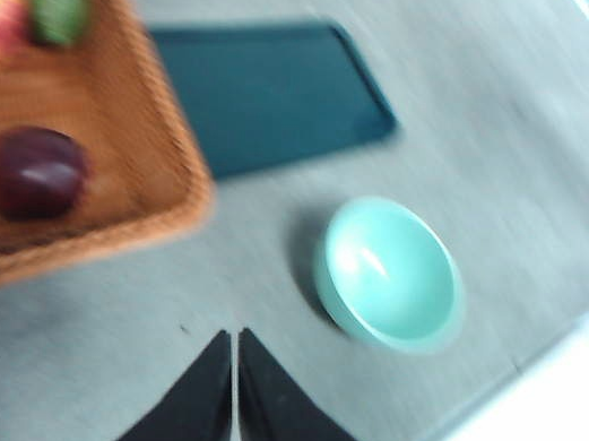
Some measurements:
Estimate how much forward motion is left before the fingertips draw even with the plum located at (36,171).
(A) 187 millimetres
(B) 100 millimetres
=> (A)
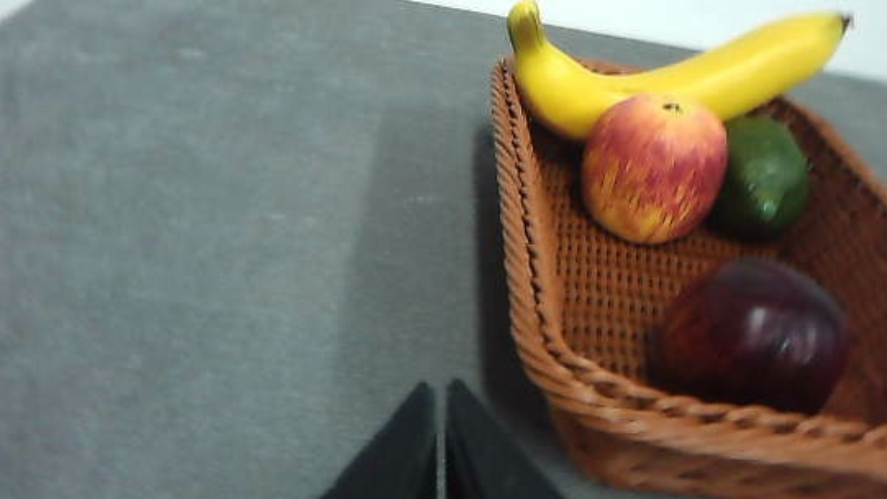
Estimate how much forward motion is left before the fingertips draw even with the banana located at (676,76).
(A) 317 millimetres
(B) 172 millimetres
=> (A)
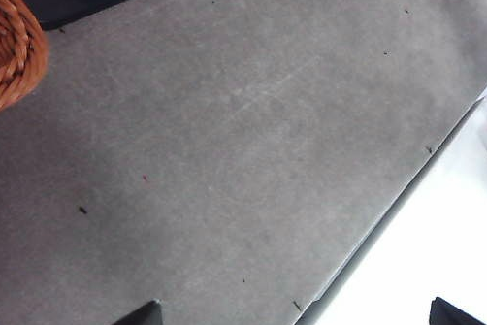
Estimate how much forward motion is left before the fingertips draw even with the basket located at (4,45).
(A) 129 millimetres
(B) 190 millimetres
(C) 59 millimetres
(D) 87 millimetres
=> (A)
